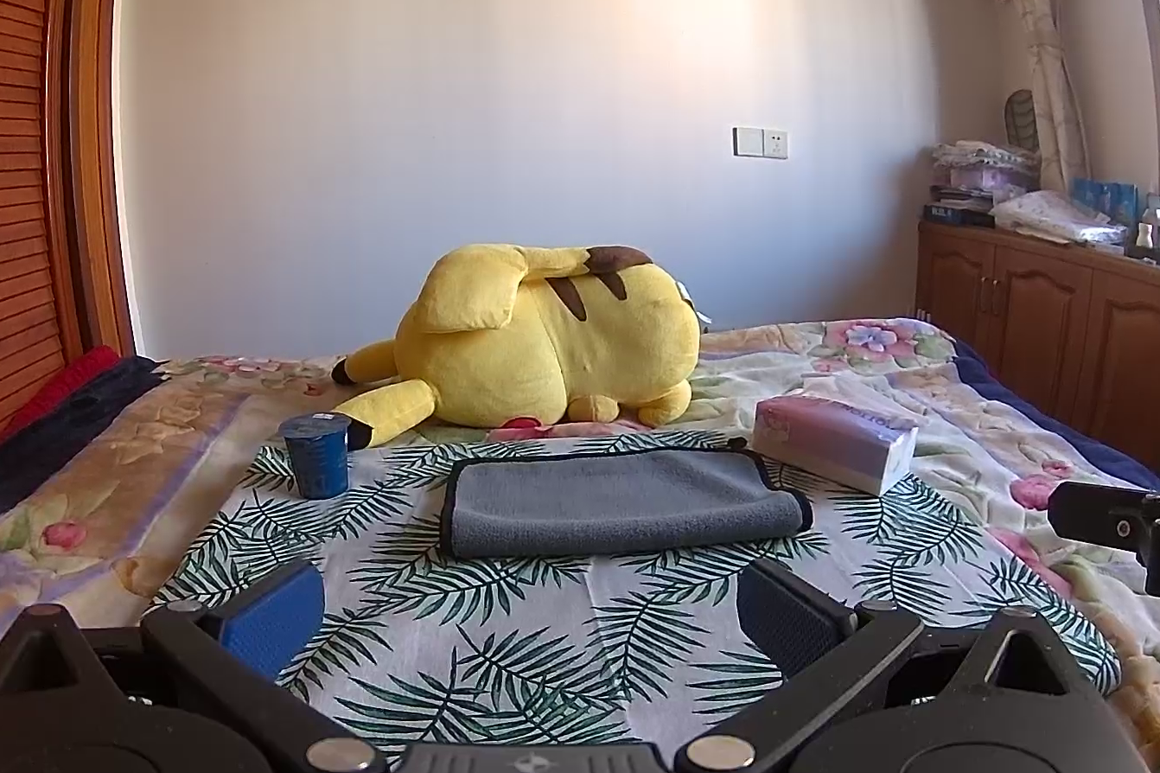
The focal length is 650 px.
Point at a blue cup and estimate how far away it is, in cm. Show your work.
Location: (315, 439)
Edge pixels: (315, 414), (315, 499)
Apparent size = 499 - 414 = 85 px
True size ≈ 7.4 cm
Depth = focal length · true size / apparent size = 650 · 7.4 / 85 = 56.6 cm
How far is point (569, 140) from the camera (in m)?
1.550
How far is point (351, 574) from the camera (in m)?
0.428
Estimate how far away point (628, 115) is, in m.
1.534
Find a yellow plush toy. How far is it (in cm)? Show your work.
Location: (545, 335)
Edge pixels: (509, 246), (521, 416)
Apparent size = √((521 - 509)² + (416 - 246)²) = 170 px
True size ≈ 19.9 cm
Depth = focal length · true size / apparent size = 650 · 19.9 / 170 = 76.1 cm
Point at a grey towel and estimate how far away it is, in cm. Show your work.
Location: (656, 498)
Edge pixels: (442, 513), (789, 492)
Apparent size = √((789 - 442)² + (513 - 492)²) = 348 px
True size ≈ 26.2 cm
Depth = focal length · true size / apparent size = 650 · 26.2 / 348 = 48.9 cm
